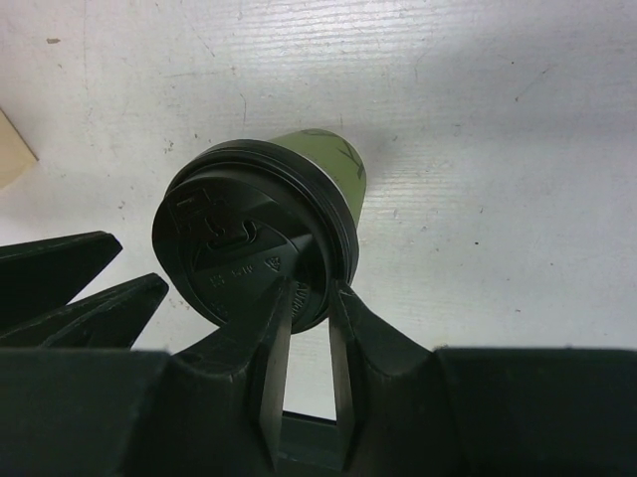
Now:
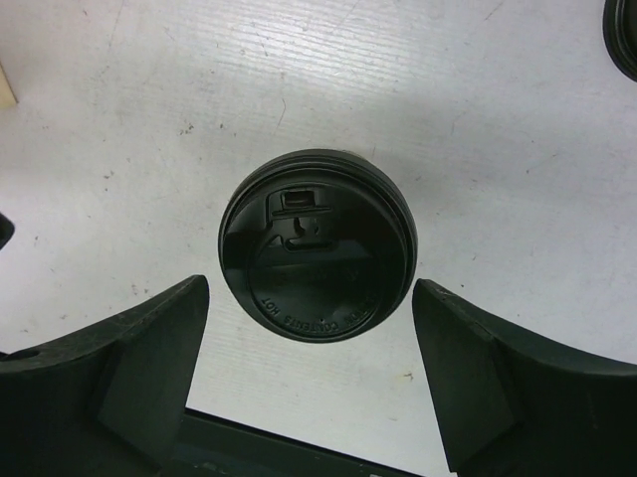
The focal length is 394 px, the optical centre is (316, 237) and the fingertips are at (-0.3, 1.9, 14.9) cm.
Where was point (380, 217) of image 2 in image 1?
[267, 199]
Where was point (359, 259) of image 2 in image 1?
[277, 246]
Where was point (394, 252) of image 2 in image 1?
[301, 233]
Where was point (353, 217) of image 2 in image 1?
[246, 205]
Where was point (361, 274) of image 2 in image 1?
[281, 261]
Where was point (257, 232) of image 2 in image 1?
[177, 237]
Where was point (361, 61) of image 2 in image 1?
[302, 32]
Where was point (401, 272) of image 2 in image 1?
[318, 251]
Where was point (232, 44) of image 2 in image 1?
[181, 54]
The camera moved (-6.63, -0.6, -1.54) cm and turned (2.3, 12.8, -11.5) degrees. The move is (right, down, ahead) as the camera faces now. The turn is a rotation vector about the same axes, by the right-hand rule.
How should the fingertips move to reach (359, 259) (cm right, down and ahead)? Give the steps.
Same point in image 1: (277, 246)
Lens distortion: small
With the camera's turn undone = (277, 246) rotated by (-2.3, -12.8, 11.5) degrees = (182, 245)
Parallax in x = 182 − 359 = -177 px
Pixels from centre = 182 − 316 = -134 px
Depth = (focal length × move right − pixels from centre × move ahead) / parallax = (394 × (-6.63) − (-134) × (-1.54)) / (-177) = (-2612.22 − 206.36) / (-177) = -2818.58 / (-177) = 15.9 cm
Right of the camera = (x − centre x) × depth / focal length = (359 − 316) × 15.9 / 394 = 1.7 cm
Down from the camera = (y − centre y) × depth / focal length = (259 − 237) × 15.9 / 394 = 0.9 cm
From the fingertips = (right, down, depth) − fingertips = (1.7, 0.9, 15.9) − (-0.3, 1.9, 14.9) = (2.0, -1.0, 1.0) cm
Between the fingers? maybe
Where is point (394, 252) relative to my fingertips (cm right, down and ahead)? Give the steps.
Same point in image 1: (301, 233)
Lens distortion: small
With the camera's turn undone = (301, 233) rotated by (-2.3, -12.8, 11.5) degrees = (211, 237)
Parallax in x = 211 − 394 = -183 px
Pixels from centre = 211 − 316 = -105 px
Depth = (focal length × move right − pixels from centre × move ahead) / parallax = (394 × (-6.63) − (-105) × (-1.54)) / (-183) = (-2612.22 − 161.7) / (-183) = -2773.92 / (-183) = 15.2 cm
Right of the camera = (x − centre x) × depth / focal length = (394 − 316) × 15.2 / 394 = 3.0 cm
Down from the camera = (y − centre y) × depth / focal length = (252 − 237) × 15.2 / 394 = 0.6 cm
From the fingertips = (right, down, depth) − fingertips = (3.0, 0.6, 15.2) − (-0.3, 1.9, 14.9) = (3.3, -1.3, 0.3) cm
Between the fingers? maybe
